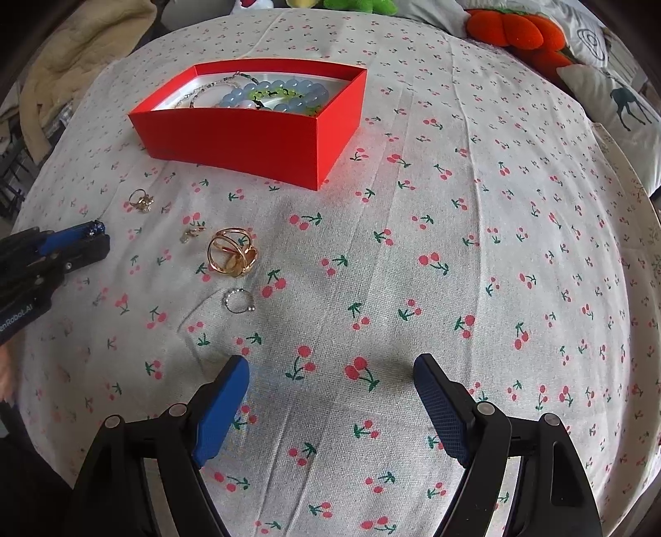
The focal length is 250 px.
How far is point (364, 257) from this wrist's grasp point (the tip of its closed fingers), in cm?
5.8

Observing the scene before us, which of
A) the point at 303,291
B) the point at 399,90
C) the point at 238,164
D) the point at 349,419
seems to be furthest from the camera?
the point at 399,90

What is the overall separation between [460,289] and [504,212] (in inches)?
3.31

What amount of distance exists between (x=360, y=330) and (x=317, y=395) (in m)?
0.038

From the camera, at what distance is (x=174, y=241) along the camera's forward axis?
5.61 inches

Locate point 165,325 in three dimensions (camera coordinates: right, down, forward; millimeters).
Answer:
(-94, 20, 121)

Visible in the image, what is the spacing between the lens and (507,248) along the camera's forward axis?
0.477 feet

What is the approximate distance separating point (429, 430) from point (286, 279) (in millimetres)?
109

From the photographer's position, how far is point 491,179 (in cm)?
16.5

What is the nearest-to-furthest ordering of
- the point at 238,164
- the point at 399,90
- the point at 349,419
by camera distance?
the point at 349,419 < the point at 238,164 < the point at 399,90

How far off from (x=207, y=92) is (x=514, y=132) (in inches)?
12.86

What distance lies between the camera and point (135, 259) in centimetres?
13.8

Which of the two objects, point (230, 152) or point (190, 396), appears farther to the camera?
point (230, 152)

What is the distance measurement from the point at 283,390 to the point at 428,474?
8.6cm

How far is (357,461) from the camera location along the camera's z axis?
0.099 metres

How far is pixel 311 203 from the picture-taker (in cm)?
14.8

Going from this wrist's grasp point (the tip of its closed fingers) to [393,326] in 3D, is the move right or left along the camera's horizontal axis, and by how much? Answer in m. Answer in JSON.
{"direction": "right", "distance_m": 0.030}

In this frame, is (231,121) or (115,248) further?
(115,248)

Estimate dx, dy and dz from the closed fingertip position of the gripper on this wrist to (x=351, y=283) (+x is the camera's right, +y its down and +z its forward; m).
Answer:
(0.009, -0.040, 0.004)

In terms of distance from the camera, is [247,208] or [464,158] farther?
[464,158]

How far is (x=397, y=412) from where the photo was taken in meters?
0.110

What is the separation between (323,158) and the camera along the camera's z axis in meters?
0.137

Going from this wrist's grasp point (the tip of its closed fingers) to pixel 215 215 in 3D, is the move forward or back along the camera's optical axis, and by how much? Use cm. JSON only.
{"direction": "forward", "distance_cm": 1.9}

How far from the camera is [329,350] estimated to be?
0.120m

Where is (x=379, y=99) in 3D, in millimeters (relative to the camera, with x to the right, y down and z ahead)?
(46, -183, 191)

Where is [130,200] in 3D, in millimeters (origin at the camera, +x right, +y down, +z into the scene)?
(-168, -75, 153)

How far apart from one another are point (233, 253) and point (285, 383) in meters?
0.079
